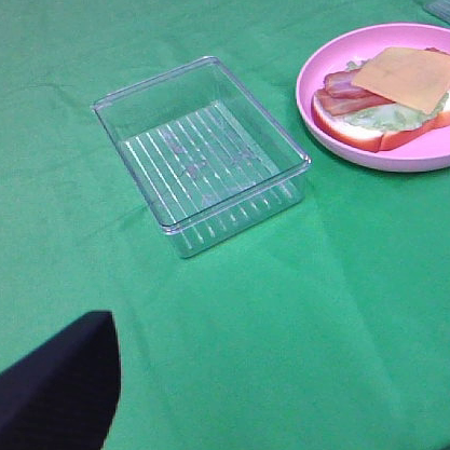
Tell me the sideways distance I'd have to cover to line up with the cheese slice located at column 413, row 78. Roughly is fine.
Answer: Right 0.13 meters
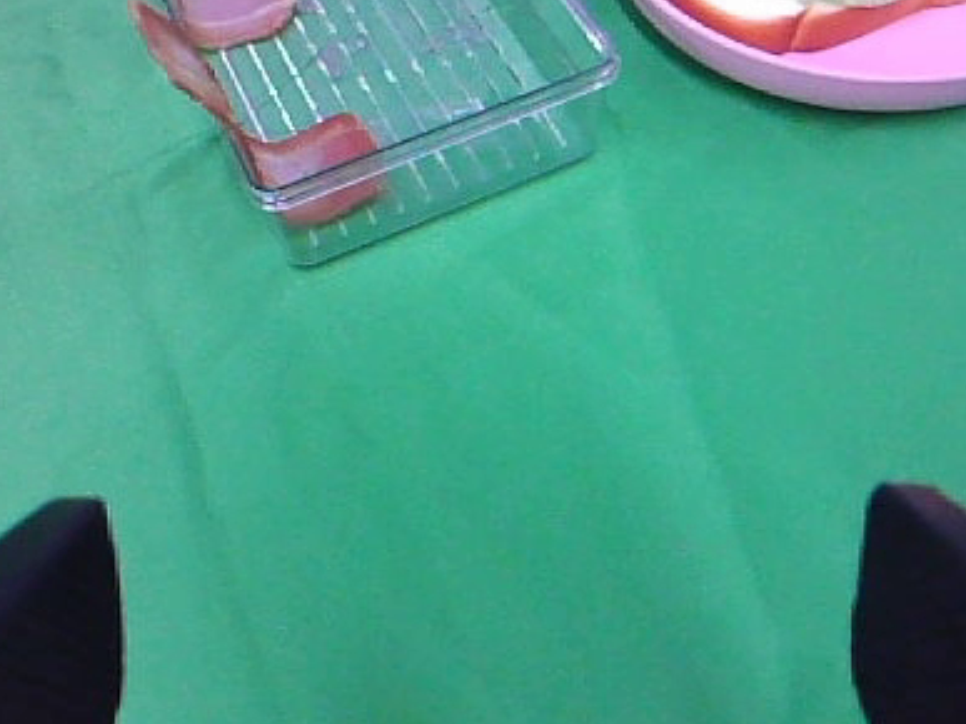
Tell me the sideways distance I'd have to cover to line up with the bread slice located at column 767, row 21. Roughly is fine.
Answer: Right 0.11 meters
